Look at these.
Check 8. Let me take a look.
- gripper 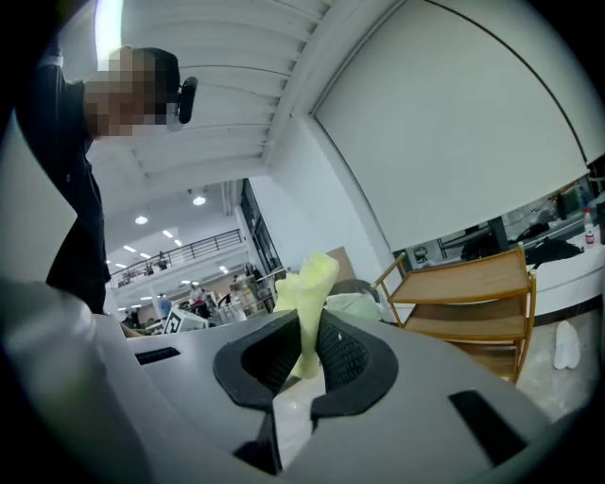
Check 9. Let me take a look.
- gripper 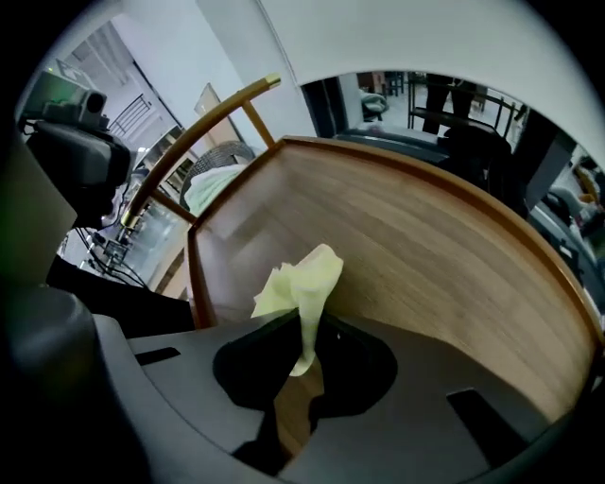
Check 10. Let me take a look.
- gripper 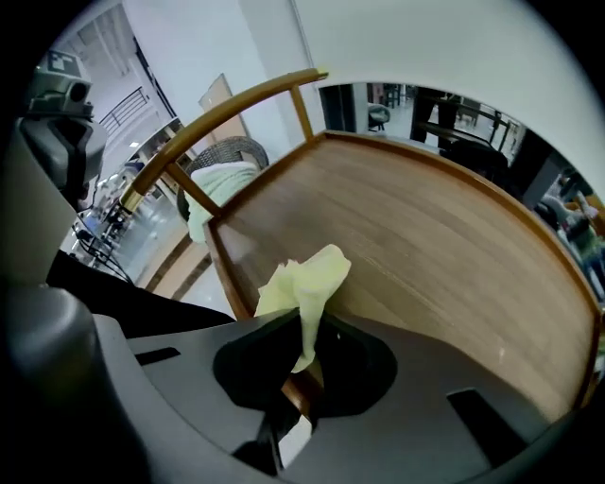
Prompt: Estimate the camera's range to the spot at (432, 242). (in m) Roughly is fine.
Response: Around 0.1 m.

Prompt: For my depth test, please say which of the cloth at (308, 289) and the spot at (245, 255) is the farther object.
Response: The spot at (245, 255).

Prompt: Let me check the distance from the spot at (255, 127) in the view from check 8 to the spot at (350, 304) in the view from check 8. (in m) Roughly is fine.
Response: Around 2.4 m.

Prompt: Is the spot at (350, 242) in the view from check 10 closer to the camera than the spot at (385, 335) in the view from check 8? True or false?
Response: False.

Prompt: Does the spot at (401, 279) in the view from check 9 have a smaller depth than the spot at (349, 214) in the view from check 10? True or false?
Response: True.

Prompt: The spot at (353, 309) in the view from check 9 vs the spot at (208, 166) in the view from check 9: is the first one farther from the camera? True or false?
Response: False.

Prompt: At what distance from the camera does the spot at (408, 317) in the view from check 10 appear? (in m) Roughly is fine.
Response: Around 0.1 m.

